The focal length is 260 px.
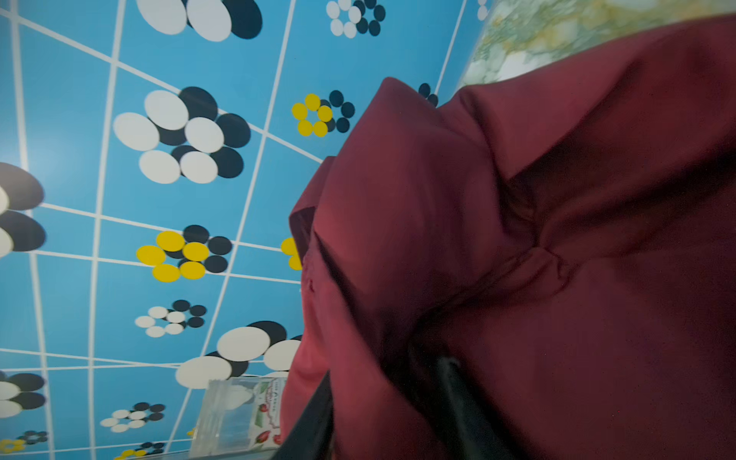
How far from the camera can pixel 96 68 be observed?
0.768ft

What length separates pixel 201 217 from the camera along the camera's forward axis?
0.319 meters

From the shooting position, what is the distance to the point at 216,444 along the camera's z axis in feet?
0.840

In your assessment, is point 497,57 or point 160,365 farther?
point 160,365

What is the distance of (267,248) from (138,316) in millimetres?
189

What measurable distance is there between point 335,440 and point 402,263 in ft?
0.150

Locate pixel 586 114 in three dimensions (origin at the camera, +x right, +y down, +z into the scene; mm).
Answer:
(66, -34, 85)

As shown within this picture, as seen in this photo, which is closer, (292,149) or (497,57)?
(497,57)

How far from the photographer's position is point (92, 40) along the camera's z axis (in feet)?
0.741

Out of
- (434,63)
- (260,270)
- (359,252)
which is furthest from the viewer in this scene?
(260,270)

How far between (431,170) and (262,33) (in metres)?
0.276

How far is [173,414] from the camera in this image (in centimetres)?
45.0

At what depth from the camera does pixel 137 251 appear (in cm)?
31.2

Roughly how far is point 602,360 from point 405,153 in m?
0.083

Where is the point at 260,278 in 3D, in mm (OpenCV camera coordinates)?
(-186, 77, 384)

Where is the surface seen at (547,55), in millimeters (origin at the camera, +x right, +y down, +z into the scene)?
(120, -118, 192)

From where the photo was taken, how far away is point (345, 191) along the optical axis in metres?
0.083

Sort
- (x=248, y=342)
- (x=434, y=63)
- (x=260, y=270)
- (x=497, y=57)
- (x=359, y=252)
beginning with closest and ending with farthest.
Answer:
(x=359, y=252) → (x=497, y=57) → (x=434, y=63) → (x=260, y=270) → (x=248, y=342)

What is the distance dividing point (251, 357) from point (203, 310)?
0.127 metres

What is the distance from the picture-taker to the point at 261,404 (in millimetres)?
281

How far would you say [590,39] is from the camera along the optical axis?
16.7 cm

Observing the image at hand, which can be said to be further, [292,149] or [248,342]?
[248,342]

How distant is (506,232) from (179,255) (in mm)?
390
